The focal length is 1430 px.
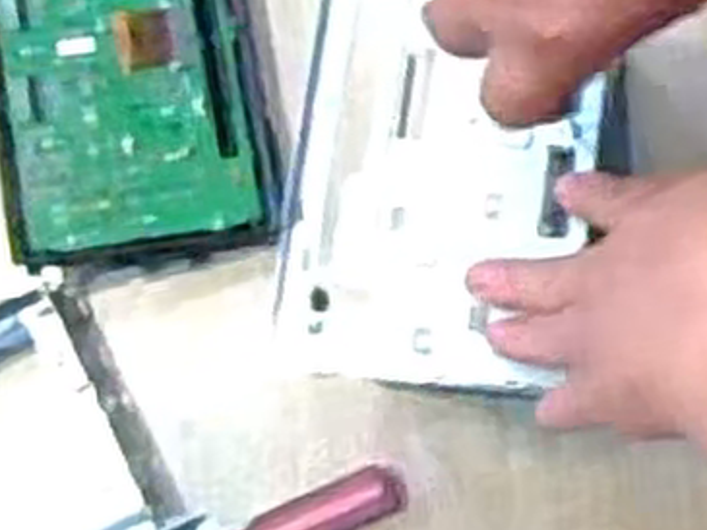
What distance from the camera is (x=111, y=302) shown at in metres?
0.727

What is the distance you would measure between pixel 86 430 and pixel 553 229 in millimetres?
283

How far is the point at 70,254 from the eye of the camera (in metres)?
0.699

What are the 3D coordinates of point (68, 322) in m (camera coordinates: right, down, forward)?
(-0.133, 0.027, 0.722)

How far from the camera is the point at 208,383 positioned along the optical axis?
28.27 inches

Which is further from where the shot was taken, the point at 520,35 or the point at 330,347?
the point at 330,347

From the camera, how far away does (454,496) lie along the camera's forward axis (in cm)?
69.7

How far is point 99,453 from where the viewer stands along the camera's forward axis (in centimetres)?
70.6

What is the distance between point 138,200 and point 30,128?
0.061m

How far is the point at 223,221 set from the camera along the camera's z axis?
2.309 feet

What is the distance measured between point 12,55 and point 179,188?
10.1 cm

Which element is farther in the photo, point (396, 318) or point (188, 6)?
point (188, 6)

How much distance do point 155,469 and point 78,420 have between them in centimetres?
4.3

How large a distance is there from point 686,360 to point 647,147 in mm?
346

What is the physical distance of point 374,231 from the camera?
0.550 m

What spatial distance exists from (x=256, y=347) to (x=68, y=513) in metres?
0.113

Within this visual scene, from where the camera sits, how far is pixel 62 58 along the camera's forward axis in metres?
0.712

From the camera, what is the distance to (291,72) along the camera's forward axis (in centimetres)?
72.3

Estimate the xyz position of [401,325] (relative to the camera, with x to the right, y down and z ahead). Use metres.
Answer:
(0.018, 0.023, 0.536)

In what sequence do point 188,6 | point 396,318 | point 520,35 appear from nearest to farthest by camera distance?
point 520,35 → point 396,318 → point 188,6

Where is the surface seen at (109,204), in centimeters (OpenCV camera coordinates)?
(-11.1, -2.9, 70.0)

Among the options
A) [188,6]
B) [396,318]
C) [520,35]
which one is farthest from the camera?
[188,6]
